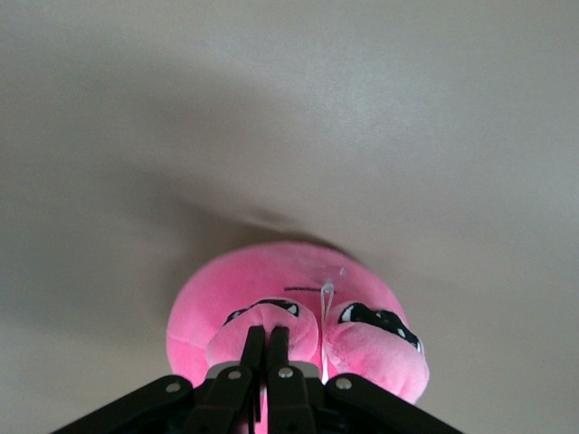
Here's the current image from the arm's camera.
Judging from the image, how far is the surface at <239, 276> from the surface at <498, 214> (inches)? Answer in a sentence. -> Going straight from the surface at <239, 276> to the surface at <498, 214> covers 9.5 in.
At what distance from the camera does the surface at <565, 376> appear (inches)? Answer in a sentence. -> Along the camera's viewing axis, the surface at <565, 376> is 15.4 in out.
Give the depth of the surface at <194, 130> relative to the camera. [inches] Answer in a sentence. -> From the lens, the surface at <194, 130> is about 11.2 in away.
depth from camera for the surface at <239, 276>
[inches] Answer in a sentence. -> The image puts the surface at <239, 276> at a depth of 10.8 in.
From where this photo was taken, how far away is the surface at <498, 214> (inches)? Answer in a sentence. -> The estimated depth of the surface at <498, 214> from the camera is 12.6 in.
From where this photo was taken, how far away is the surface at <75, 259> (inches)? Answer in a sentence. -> Relative to the camera, the surface at <75, 259> sits at a depth of 12.4 in.
